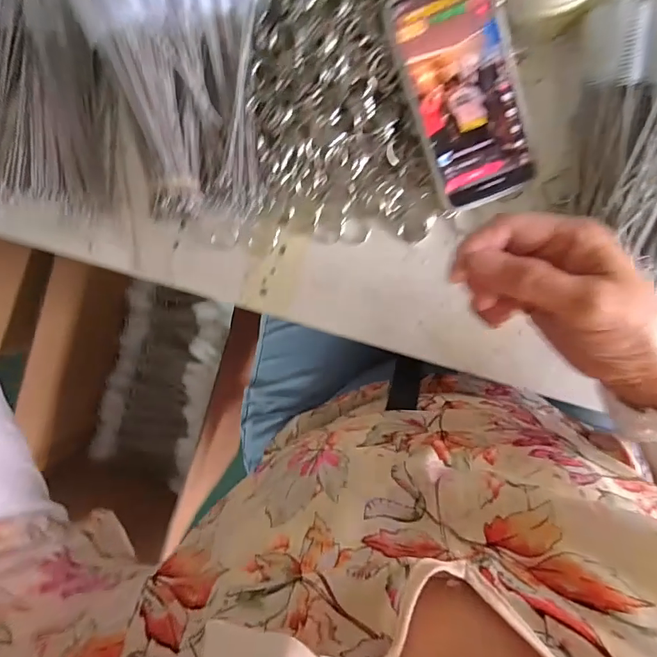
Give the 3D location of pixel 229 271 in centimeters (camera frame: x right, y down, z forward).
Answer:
(-9.0, -5.4, 38.7)

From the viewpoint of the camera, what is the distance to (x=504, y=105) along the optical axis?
0.327 m

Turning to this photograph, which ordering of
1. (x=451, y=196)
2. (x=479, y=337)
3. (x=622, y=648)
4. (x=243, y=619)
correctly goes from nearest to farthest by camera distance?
1. (x=622, y=648)
2. (x=243, y=619)
3. (x=451, y=196)
4. (x=479, y=337)

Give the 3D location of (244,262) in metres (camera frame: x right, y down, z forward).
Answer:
(-0.076, -0.062, 0.385)

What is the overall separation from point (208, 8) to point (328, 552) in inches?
15.18

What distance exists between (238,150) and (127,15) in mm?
129

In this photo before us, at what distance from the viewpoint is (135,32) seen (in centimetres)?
31.2

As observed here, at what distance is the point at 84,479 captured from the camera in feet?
2.951

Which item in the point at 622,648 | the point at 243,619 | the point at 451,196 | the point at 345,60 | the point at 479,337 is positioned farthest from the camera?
the point at 479,337

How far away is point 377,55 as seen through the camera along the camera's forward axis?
31.7 centimetres

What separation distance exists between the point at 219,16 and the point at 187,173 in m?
0.125

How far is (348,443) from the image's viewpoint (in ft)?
0.935

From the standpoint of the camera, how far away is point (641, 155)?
1.047 feet

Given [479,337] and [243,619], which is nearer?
[243,619]

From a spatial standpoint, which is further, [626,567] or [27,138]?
[27,138]

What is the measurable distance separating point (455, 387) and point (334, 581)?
251 mm

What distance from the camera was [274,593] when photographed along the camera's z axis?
0.662ft

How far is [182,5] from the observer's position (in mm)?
314

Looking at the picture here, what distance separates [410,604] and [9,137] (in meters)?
0.466

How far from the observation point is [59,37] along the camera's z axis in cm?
34.4

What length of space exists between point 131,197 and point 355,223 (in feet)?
0.688

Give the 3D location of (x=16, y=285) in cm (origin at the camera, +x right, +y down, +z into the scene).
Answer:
(-52.1, -7.6, 69.2)
